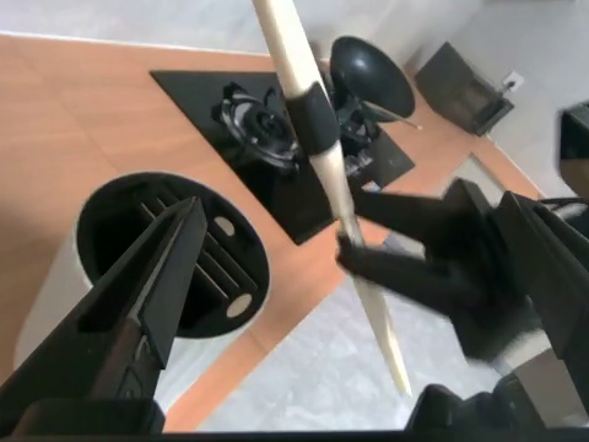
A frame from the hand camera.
In this image, the depth of the black cooktop near (313, 210) is roughly 80.8cm.
The camera sees pixel (435, 98) at a depth of 179.2cm.
Pixel (471, 108) appears at a camera distance of 185.2cm.
A straight line from the black cooktop near (313, 210) to pixel (15, 216) would be 49.8cm long.
In the real scene, pixel (509, 104) and pixel (296, 402) are separated by 167.0cm, point to point.
Of pixel (509, 104) and pixel (15, 216), the more remote from the camera is pixel (509, 104).
